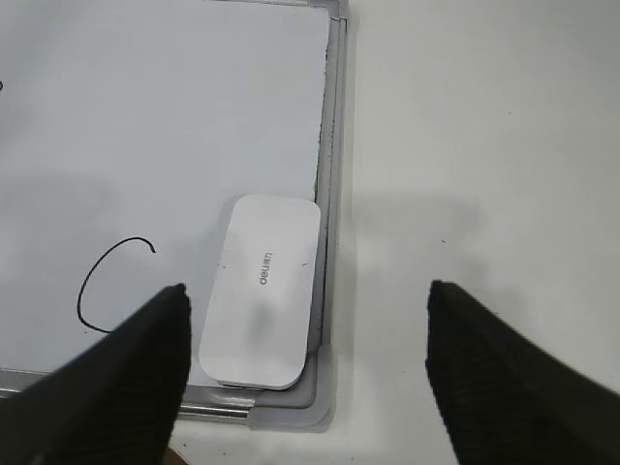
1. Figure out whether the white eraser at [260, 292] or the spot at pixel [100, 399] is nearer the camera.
spot at pixel [100, 399]
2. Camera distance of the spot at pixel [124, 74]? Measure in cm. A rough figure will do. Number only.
45
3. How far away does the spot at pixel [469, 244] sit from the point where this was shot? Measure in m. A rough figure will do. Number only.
0.36
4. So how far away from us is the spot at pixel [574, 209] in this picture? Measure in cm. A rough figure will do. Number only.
38
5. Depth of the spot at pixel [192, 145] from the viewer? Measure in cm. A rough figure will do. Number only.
40
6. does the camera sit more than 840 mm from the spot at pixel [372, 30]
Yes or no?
no
